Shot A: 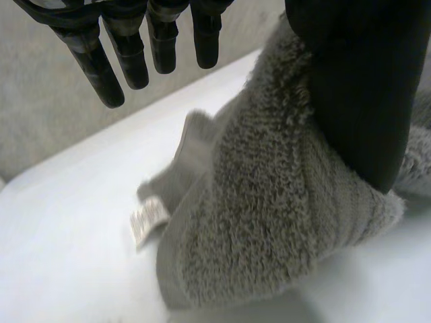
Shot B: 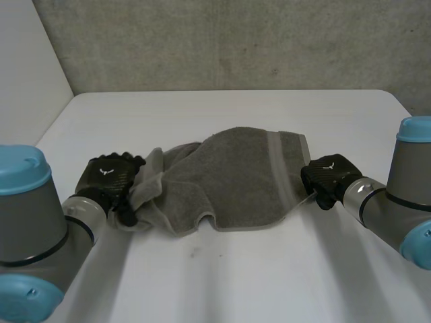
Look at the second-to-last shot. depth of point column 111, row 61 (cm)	62.2
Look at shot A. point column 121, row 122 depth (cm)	65.0
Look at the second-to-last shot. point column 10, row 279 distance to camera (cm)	28.4
